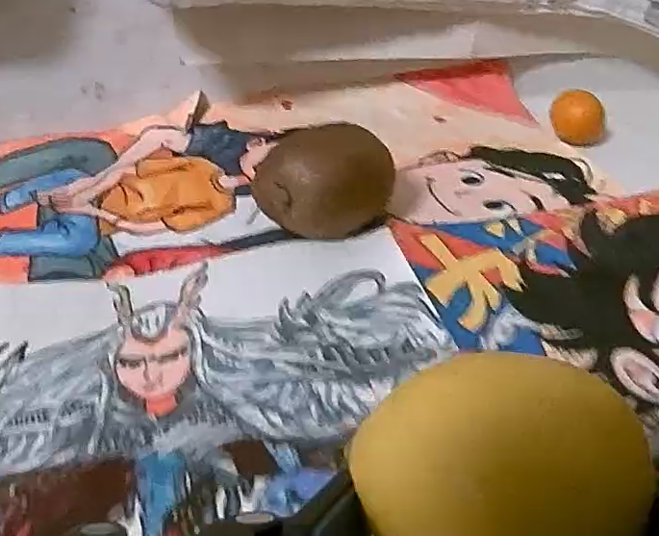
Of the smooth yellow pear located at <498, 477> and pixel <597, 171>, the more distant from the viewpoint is pixel <597, 171>.
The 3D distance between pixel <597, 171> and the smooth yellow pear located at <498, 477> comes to 0.301m.
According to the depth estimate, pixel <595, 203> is 0.347m from the camera.
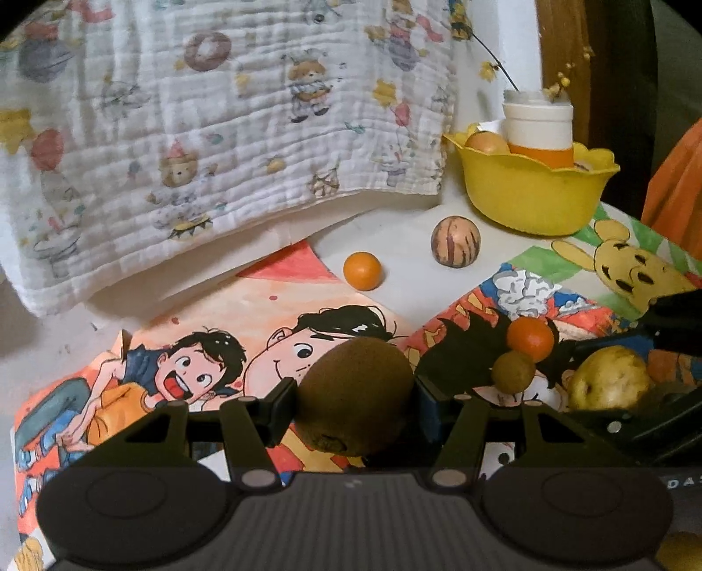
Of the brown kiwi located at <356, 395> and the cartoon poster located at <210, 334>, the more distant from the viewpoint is the cartoon poster.
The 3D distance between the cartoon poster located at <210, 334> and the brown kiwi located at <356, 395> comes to 0.179m.
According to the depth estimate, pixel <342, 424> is 0.127m from the camera.
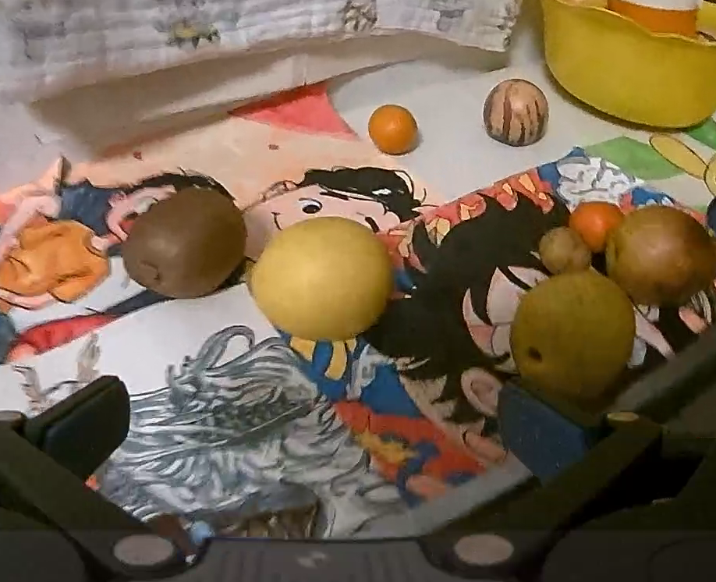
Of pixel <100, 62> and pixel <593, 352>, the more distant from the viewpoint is pixel <100, 62>.
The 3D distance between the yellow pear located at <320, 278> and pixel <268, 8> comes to 0.204m.
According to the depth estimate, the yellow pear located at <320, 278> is 0.241m from the camera.
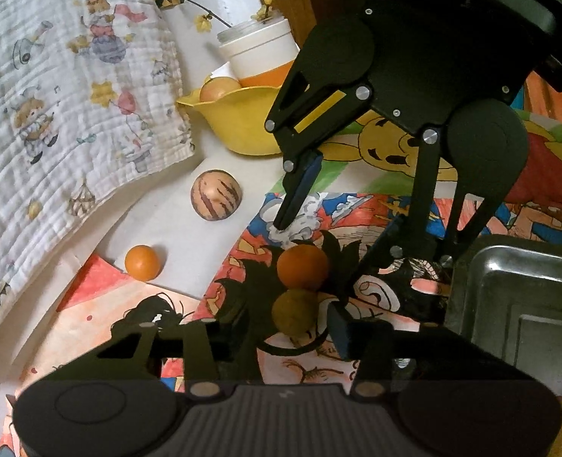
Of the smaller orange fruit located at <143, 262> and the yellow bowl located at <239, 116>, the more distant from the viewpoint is the yellow bowl.
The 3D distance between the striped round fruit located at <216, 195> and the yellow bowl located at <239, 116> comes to 0.089m.
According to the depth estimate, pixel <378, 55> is 0.112m from the camera.
